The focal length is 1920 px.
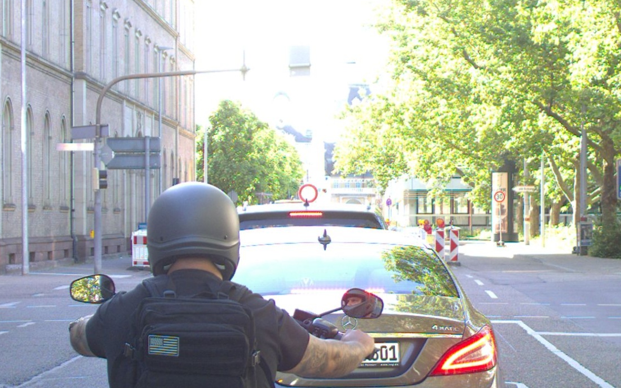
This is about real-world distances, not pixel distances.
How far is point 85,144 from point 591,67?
54.5 feet

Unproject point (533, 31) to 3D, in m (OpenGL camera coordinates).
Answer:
(8.02, 5.80, -68.95)

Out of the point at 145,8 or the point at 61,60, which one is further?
the point at 145,8

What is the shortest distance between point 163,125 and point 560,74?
17354 millimetres

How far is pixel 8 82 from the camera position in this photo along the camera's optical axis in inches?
1913

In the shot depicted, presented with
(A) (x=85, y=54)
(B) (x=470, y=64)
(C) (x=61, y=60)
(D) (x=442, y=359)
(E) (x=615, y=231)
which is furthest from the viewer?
(B) (x=470, y=64)

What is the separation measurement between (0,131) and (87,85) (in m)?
12.3

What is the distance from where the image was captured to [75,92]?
58.3 metres

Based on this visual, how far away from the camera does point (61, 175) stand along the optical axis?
55610 mm

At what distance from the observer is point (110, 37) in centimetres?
6385

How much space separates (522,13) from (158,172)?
16886 millimetres

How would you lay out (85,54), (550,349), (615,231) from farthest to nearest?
(615,231) → (85,54) → (550,349)

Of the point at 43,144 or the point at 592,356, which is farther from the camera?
the point at 43,144

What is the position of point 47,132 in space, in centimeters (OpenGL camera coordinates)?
(-736, 169, -5417)

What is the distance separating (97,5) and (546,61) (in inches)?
699

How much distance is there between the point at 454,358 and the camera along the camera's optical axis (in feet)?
31.9

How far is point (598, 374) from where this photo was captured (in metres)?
18.4

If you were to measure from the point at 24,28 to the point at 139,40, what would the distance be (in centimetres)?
2029

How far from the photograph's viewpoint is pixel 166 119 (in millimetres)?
78544

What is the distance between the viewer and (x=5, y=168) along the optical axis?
4864 centimetres

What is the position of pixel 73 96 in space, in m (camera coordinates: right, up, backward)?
(-7.08, 2.90, -57.70)

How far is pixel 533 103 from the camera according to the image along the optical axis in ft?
236

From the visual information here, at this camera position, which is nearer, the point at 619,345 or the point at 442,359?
the point at 442,359
